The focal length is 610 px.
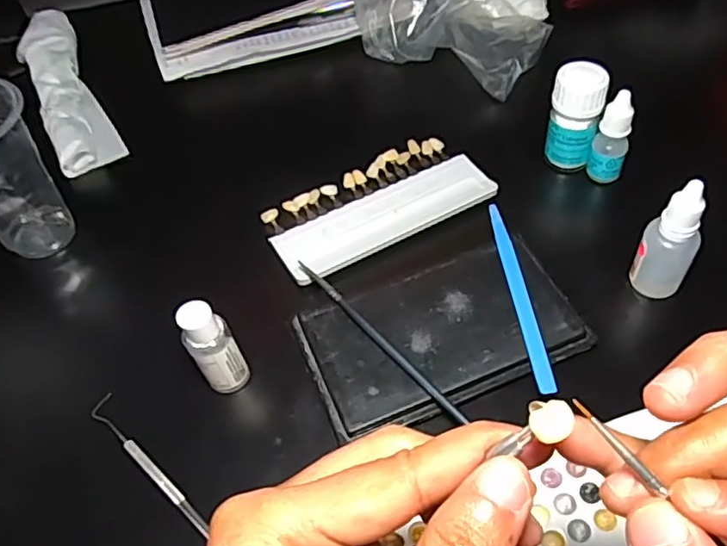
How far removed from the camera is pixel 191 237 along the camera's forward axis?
0.562 metres

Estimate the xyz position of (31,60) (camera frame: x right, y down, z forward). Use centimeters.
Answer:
(-25.3, -16.0, 52.7)

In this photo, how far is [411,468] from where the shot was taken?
0.509 ft

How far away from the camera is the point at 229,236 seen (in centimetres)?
57.6

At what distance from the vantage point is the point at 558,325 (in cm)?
33.0

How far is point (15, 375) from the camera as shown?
54.0 centimetres

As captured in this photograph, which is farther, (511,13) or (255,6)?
(255,6)

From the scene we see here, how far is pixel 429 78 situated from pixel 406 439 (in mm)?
410

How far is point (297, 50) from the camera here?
54.6 cm

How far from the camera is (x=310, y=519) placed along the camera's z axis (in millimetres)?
149

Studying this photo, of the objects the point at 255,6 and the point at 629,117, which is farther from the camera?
the point at 255,6

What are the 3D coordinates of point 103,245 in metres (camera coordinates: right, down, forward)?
(-0.205, -0.019, 0.522)

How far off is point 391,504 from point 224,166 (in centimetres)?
45.6

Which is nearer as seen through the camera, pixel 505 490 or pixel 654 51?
pixel 505 490

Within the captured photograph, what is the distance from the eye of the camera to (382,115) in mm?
570

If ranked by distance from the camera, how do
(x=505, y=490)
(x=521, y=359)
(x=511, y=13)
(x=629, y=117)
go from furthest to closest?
(x=511, y=13), (x=629, y=117), (x=521, y=359), (x=505, y=490)

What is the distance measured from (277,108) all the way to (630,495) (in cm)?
48.7

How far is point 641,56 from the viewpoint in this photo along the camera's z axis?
2.082 ft

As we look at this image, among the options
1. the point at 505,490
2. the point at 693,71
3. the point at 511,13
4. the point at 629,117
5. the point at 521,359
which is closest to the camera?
the point at 505,490

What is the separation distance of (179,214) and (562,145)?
328 mm

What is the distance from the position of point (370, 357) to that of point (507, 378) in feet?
0.249

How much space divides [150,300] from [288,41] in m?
0.247

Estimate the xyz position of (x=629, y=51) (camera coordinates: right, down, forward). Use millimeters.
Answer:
(283, -232, 639)
